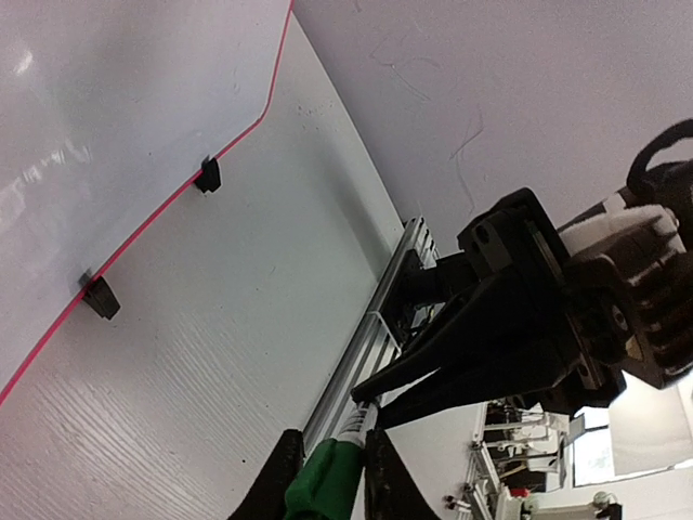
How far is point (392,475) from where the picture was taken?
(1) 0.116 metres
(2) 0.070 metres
(2)
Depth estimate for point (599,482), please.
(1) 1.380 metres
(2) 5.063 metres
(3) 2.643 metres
(3)
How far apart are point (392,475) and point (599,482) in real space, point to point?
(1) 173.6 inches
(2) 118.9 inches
(1)
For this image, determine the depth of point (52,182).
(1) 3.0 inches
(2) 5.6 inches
(2)
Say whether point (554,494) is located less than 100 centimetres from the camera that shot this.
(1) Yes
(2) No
(2)
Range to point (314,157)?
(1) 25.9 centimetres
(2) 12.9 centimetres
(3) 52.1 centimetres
(3)
